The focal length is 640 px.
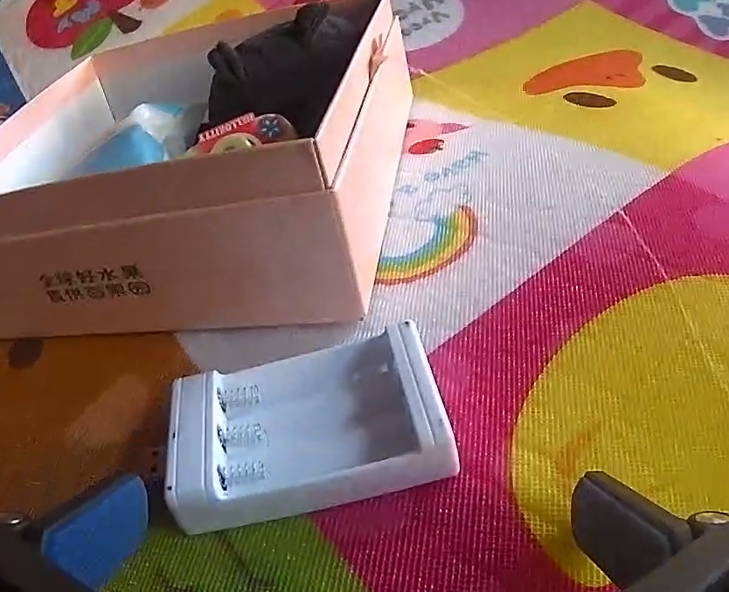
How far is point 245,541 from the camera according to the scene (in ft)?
0.523

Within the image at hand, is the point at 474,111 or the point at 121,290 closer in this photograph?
the point at 121,290

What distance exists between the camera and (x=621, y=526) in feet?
0.325

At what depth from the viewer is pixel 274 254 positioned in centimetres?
20.6

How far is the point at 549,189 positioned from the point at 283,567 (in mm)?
178

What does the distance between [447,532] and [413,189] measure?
6.54 inches

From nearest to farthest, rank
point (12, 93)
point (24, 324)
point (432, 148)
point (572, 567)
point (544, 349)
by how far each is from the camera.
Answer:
point (572, 567)
point (544, 349)
point (24, 324)
point (432, 148)
point (12, 93)

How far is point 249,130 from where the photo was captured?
0.269m

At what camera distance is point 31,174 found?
316 millimetres

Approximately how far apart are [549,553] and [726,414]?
66 millimetres

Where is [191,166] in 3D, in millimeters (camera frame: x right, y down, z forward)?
(-52, -39, 190)

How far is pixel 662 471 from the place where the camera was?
151mm

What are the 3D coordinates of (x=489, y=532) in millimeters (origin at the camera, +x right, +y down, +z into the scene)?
(31, 57, 149)

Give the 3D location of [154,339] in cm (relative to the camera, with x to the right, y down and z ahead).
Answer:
(-7.8, 1.6, 23.4)

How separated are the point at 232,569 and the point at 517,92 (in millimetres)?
298

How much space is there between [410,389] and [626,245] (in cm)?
10.5

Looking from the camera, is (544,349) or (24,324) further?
(24,324)

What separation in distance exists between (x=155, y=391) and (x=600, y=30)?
1.259ft

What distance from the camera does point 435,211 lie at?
26.3cm

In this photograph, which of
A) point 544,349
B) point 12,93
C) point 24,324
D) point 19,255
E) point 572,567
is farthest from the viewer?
point 12,93

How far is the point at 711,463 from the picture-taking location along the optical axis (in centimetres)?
14.8

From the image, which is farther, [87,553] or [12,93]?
[12,93]

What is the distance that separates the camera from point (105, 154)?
0.262 metres
